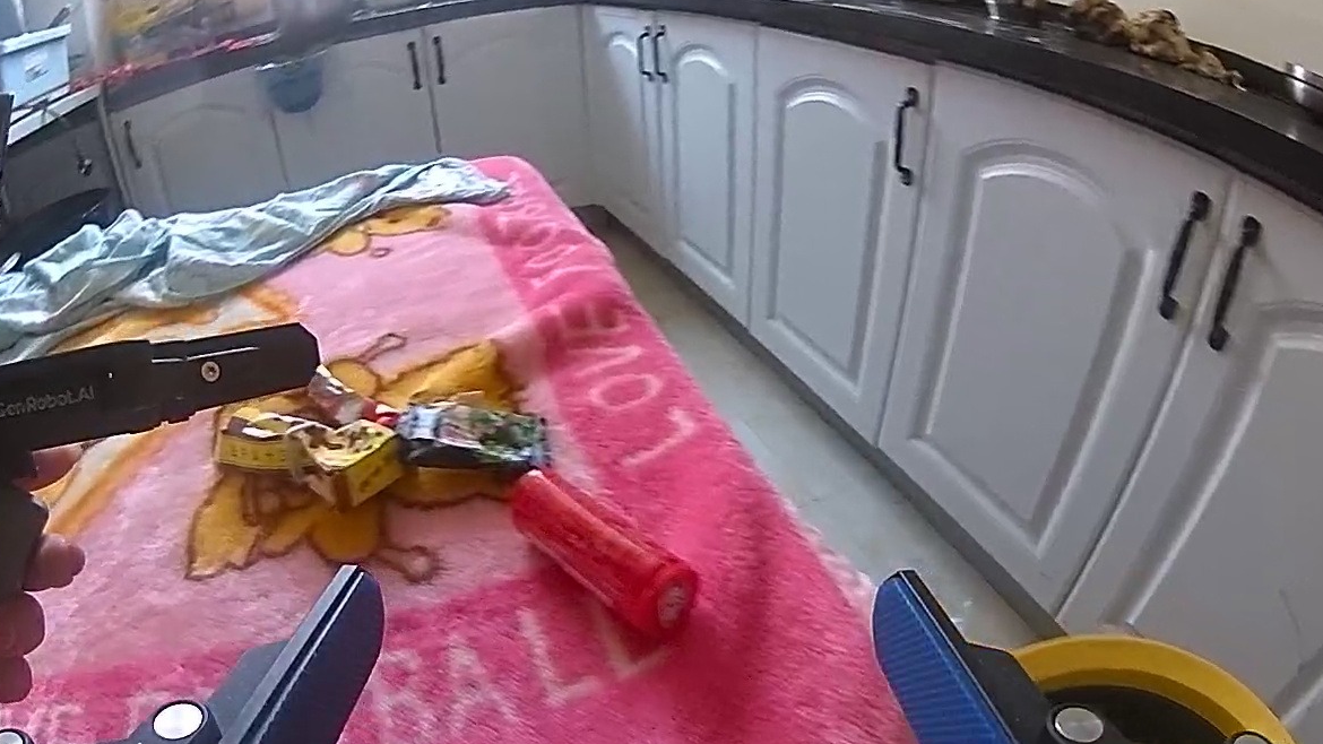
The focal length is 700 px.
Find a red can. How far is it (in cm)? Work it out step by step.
Position in the image: (624, 569)
Opposite edges: (578, 582), (626, 519)
Span in the image = √((626 − 578)² + (582 − 519)²) = 79 px
Physical span ≈ 3.2 cm
Distance from the camera = focal length × physical span / span in the image = 700 × 3.2 / 79 = 28.4 cm
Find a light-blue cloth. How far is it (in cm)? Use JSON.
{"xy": [184, 257], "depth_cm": 56.3}
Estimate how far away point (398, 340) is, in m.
0.465
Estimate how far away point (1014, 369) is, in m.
0.734
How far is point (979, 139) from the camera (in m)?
0.676
